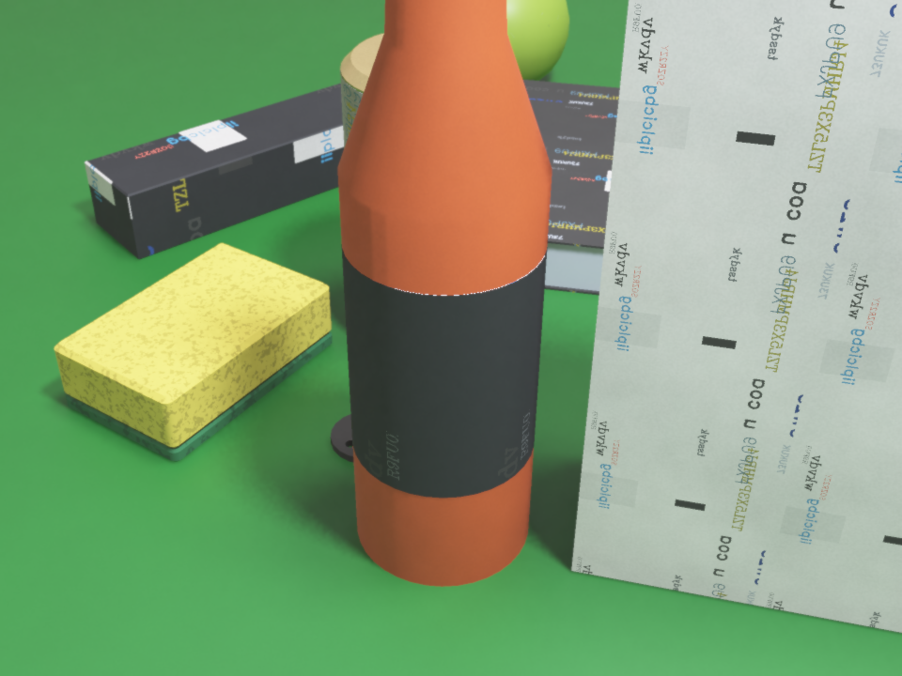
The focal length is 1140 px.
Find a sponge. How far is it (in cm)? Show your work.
Pixel: (194, 349)
Edges: (91, 418), (315, 280)
Apparent span = √((315 - 91)² + (418 - 280)²) = 263 px
Real span ≈ 10.3 cm
Distance from the camera = focal length · real span / apparent span = 1140 · 10.3 / 263 = 44.6 cm
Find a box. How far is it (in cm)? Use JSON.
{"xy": [219, 173], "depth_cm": 54.6}
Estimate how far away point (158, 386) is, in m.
0.413
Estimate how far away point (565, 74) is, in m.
0.725
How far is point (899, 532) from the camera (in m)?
0.339
